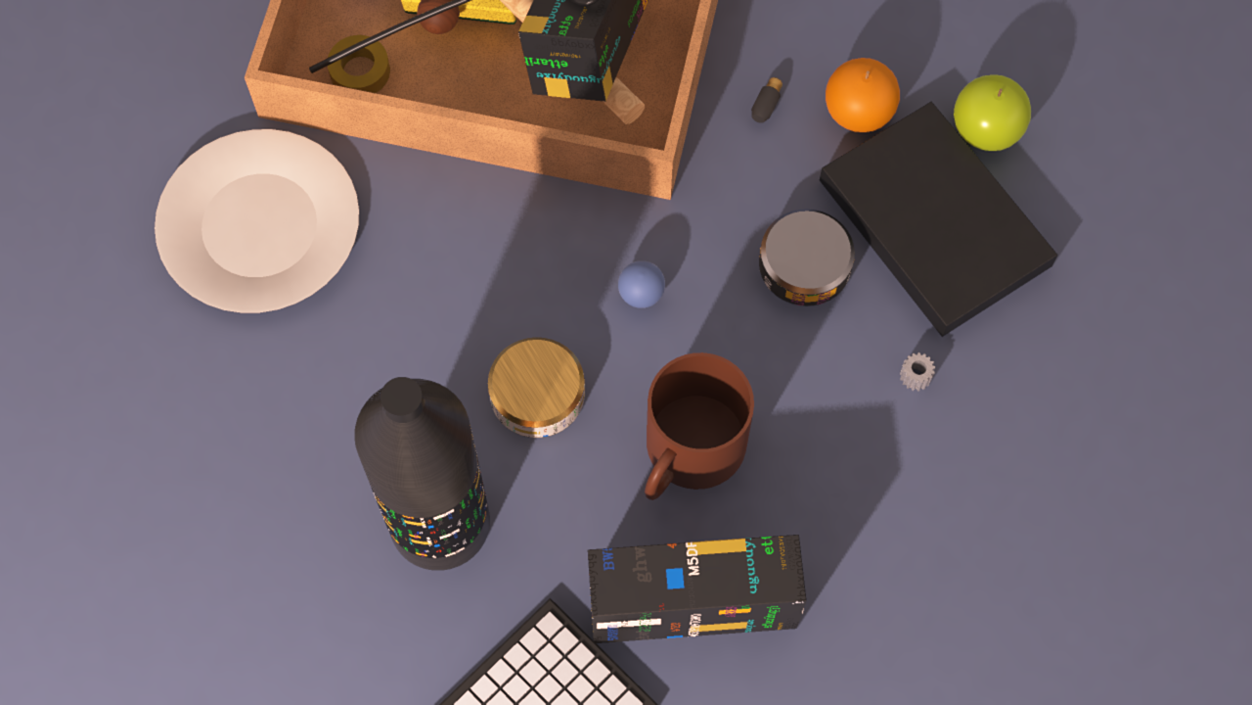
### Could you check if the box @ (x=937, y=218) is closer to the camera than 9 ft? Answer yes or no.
yes

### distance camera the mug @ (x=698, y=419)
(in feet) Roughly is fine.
6 ft

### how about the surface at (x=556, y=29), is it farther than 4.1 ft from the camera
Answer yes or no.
yes

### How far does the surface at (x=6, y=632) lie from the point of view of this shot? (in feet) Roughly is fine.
5 ft

